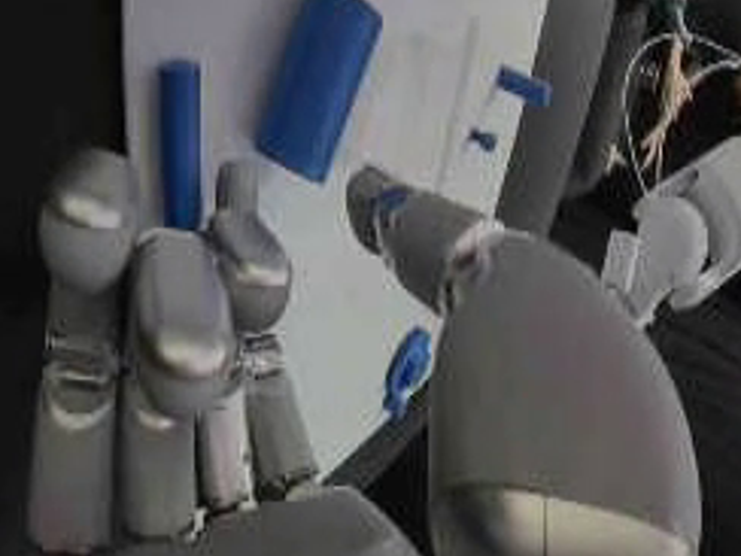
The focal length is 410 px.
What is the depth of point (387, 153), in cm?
23.6
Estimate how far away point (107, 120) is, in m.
0.125
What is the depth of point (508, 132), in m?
0.365
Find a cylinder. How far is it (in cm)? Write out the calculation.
Position in the image: (323, 74)
Edge pixels: (278, 65), (358, 94)
Size in pixels = √((358 - 278)² + (94 - 65)²) = 85 px
True size ≈ 3.3 cm
Distance from the camera = focal length × true size / size in pixels = 410 × 3.3 / 85 = 15.9 cm
